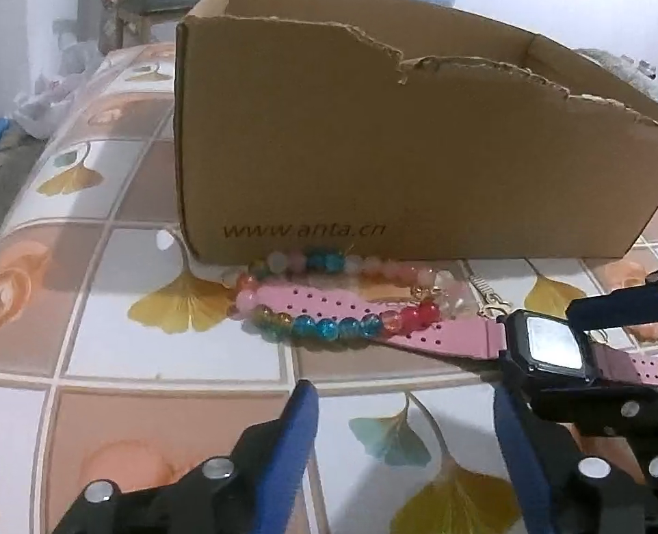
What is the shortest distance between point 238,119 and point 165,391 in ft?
0.35

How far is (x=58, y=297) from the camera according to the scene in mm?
169

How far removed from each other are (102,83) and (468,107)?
15.63 inches

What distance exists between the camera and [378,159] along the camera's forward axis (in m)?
0.18

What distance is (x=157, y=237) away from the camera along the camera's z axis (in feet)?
0.68

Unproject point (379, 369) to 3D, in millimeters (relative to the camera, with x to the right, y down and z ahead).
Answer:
(20, 42, 170)

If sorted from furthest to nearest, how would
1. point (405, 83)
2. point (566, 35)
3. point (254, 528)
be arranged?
point (566, 35) > point (405, 83) > point (254, 528)

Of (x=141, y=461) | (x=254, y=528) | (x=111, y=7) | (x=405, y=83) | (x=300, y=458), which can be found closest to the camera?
(x=254, y=528)

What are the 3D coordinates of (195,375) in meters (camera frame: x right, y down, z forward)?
(-0.053, 0.041, 0.155)

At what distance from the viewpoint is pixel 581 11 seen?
1.73 m

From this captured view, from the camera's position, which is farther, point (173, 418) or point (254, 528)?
point (173, 418)

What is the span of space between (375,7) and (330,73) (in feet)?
0.90

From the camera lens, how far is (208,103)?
0.15 meters

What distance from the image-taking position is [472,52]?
38.8 cm

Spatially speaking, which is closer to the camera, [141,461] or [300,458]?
[300,458]

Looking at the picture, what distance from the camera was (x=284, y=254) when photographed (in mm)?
206

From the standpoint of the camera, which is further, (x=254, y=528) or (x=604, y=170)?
(x=604, y=170)

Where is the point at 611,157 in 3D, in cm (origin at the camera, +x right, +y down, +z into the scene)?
(15.8, -6.6, 19.6)

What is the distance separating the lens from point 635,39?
1.83 metres

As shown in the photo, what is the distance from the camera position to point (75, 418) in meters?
0.13

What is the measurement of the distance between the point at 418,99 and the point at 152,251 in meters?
0.14

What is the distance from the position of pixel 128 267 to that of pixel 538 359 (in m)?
0.19

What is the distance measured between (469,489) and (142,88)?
0.41 metres
